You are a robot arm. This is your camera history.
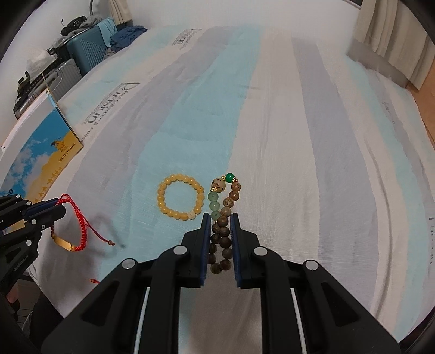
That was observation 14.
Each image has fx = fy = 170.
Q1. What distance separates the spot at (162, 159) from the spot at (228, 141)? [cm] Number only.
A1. 11.4

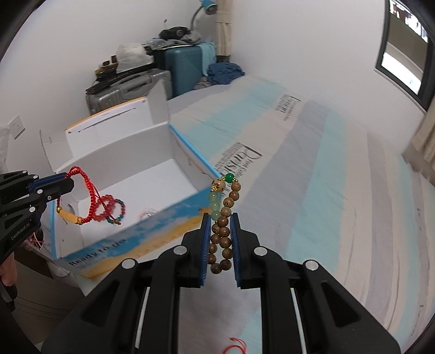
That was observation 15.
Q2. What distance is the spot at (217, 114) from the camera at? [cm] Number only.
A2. 68.4

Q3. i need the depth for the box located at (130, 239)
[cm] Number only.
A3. 22.7

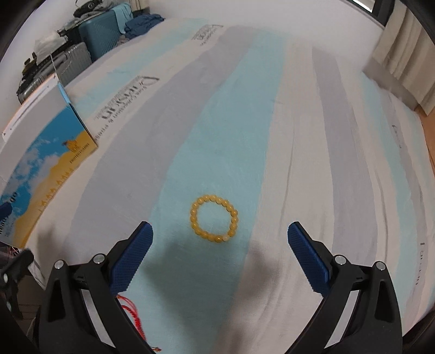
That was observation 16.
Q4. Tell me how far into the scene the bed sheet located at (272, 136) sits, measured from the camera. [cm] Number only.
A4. 31.7

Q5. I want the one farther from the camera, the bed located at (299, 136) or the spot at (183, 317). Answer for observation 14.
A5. bed located at (299, 136)

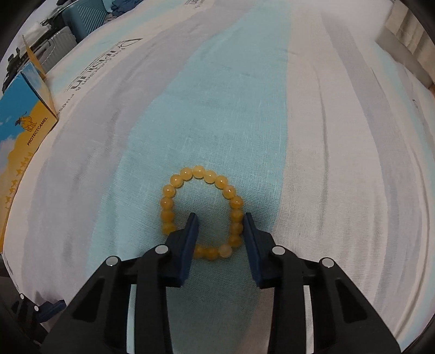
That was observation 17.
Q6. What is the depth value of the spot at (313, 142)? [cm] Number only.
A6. 14.8

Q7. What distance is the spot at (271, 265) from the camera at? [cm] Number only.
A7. 6.9

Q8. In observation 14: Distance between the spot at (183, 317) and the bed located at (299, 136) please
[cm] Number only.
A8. 34.8

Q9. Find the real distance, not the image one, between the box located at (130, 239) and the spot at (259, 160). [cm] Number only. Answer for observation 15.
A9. 42.0

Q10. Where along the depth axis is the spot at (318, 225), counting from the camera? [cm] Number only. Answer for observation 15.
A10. 37.3

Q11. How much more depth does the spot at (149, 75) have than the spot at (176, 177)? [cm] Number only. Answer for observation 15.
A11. 24.7

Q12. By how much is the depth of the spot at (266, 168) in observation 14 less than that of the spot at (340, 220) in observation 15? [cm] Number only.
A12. 13.6

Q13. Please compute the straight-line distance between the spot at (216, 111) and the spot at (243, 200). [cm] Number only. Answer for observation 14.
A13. 19.6

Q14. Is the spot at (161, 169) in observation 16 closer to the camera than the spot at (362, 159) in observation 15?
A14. Yes

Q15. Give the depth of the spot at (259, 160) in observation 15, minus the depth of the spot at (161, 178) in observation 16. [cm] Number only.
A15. 26.4

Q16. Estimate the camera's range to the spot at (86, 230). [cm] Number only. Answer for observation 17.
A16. 10.8

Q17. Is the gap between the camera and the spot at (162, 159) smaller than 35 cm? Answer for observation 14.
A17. Yes

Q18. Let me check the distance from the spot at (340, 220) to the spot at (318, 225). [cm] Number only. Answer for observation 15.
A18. 9.1

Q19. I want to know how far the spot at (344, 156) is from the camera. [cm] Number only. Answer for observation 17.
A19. 14.4

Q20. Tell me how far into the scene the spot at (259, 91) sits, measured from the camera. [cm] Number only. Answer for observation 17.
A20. 17.4

